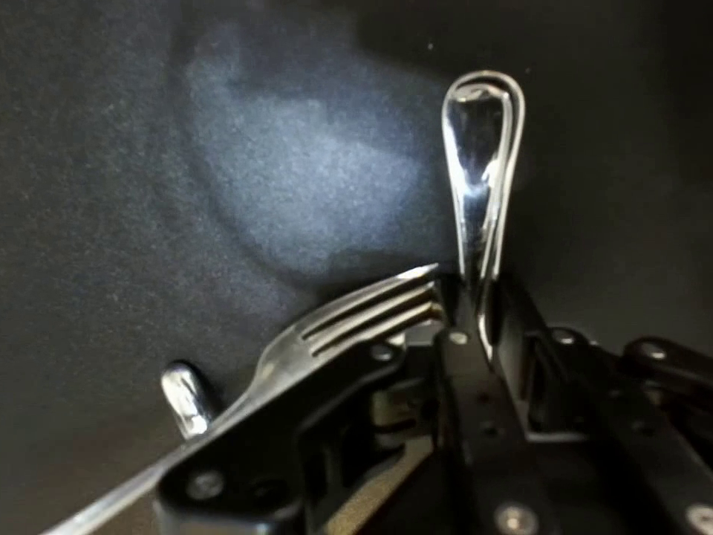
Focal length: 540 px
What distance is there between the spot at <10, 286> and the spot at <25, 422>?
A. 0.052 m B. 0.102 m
A.
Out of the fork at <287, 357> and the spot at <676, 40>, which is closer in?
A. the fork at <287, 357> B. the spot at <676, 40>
B.
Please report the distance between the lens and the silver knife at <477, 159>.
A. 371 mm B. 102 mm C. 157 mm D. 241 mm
C.
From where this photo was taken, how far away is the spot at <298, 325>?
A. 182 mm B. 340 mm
A.
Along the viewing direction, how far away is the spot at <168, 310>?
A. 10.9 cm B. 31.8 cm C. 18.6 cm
C.
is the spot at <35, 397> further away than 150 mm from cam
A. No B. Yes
B.
